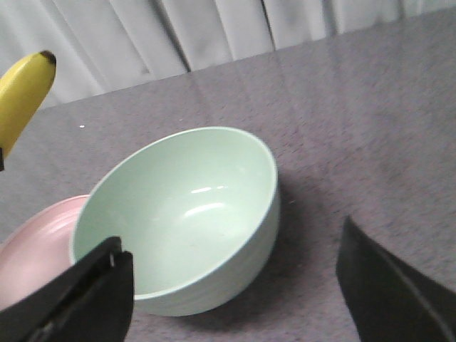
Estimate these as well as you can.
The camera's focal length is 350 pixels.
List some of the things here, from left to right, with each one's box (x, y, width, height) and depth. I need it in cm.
- white curtain: [0, 0, 456, 106]; 76.0 cm
- pink bowl: [0, 195, 88, 115]; 47.6 cm
- light green bowl: [71, 127, 208, 189]; 41.0 cm

